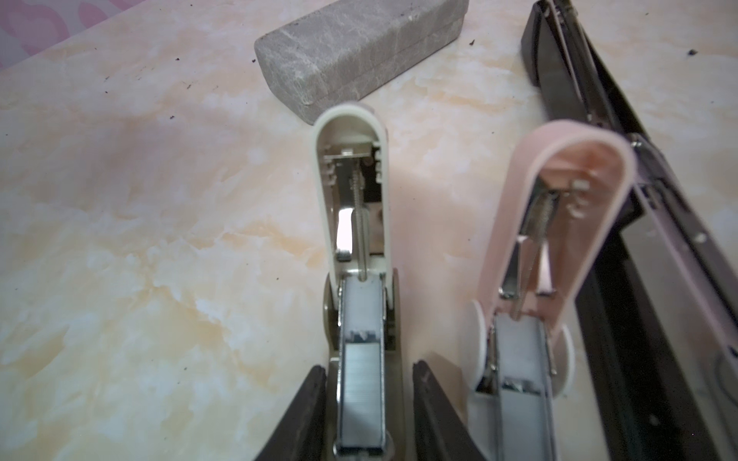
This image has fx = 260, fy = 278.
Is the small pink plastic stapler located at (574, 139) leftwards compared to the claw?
no

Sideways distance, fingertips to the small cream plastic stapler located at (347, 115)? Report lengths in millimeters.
left: 4

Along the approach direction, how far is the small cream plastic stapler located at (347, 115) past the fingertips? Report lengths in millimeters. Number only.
12

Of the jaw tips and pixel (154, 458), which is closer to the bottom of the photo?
pixel (154, 458)

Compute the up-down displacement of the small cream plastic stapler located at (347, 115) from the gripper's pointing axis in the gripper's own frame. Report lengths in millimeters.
up: 82

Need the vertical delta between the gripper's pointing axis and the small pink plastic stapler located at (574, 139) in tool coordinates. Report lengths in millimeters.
up: 79

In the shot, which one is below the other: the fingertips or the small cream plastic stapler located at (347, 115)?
the fingertips

